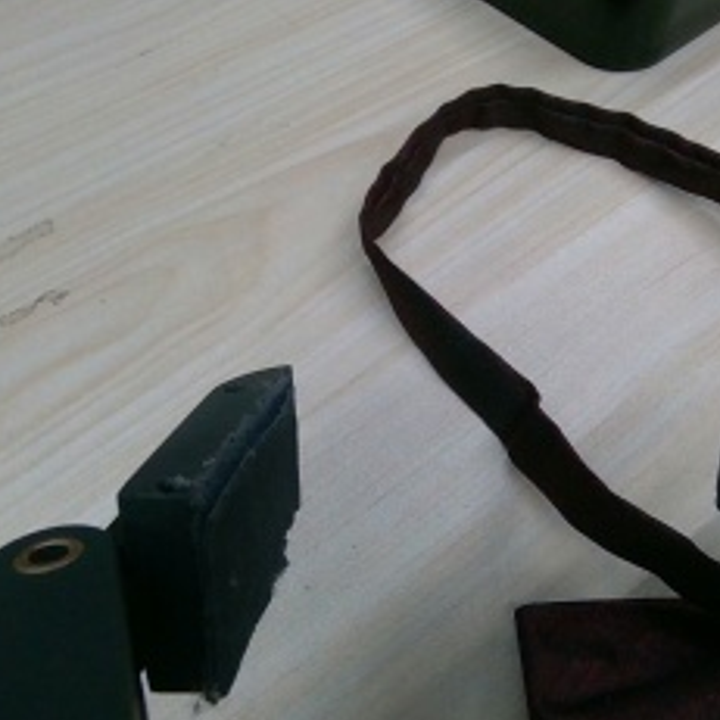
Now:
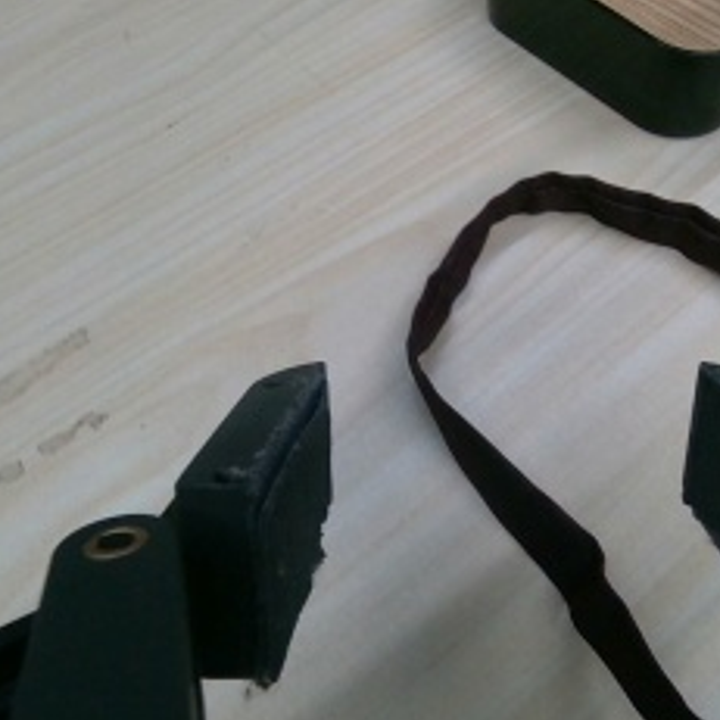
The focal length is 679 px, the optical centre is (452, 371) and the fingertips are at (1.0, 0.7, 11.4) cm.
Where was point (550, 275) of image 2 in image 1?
[497, 178]
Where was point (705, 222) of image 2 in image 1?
[638, 128]
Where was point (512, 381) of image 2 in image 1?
[460, 264]
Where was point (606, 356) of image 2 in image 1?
[547, 244]
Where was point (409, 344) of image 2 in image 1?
[364, 230]
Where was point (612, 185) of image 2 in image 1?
[554, 95]
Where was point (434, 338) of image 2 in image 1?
[388, 227]
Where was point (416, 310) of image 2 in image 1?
[370, 192]
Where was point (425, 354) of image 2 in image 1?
[380, 238]
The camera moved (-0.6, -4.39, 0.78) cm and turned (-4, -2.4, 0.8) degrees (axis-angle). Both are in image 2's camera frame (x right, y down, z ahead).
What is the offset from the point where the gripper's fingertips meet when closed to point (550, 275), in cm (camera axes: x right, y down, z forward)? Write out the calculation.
Match in image 1: (497, 178)
Lens distortion: small
With the camera's turn undone = (497, 178) rotated by (4, 2.4, -0.8) degrees = (524, 124)
Disparity in y = 124 − 275 = -151 px
Pixels from centre = 124 − 371 = -247 px
Depth = (focal length × move down − pixels from centre × move ahead) ÷ disparity = (679 × (-4.39) − (-247) × 0.78) ÷ (-151) = (-2980.81 − (-192.66)) ÷ (-151) = -2788.15 ÷ (-151) = 18.5 cm
Right of the camera = (x − centre x) × depth ÷ focal length = (550 − 452) × 18.5 ÷ 679 = 2.7 cm
Down from the camera = (y − centre y) × depth ÷ focal length = (275 − 371) × 18.5 ÷ 679 = -2.6 cm
Offset = (right, down, depth) − fingertips = (2.7, -2.6, 18.5) − (1.0, 0.7, 11.4) = (1.7, -3.3, 7.1) cm
Between the fingers? no
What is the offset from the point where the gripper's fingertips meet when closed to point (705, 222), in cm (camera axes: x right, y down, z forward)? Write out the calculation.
Match in image 1: (638, 128)
Lens distortion: small
With the camera's turn undone = (638, 128) rotated by (4, 2.4, -0.8) degrees = (671, 67)
Disparity in y = 67 − 222 = -155 px
Pixels from centre = 67 − 371 = -304 px
Depth = (focal length × move down − pixels from centre × move ahead) ÷ disparity = (679 × (-4.39) − (-304) × 0.78) ÷ (-155) = (-2980.81 − (-237.12)) ÷ (-155) = -2743.69 ÷ (-155) = 17.7 cm
Right of the camera = (x − centre x) × depth ÷ focal length = (705 − 452) × 17.7 ÷ 679 = 6.6 cm
Down from the camera = (y − centre y) × depth ÷ focal length = (222 − 371) × 17.7 ÷ 679 = -3.9 cm
Offset = (right, down, depth) − fingertips = (6.6, -3.9, 17.7) − (1.0, 0.7, 11.4) = (5.6, -4.6, 6.3) cm
Between the fingers? no
